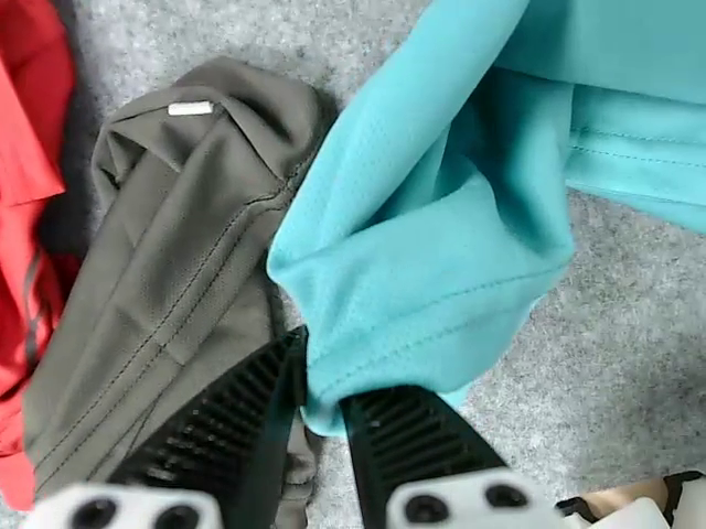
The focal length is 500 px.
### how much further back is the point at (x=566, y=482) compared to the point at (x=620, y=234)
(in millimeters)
32 mm

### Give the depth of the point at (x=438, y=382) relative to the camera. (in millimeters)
111 mm

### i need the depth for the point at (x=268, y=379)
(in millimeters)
111 mm

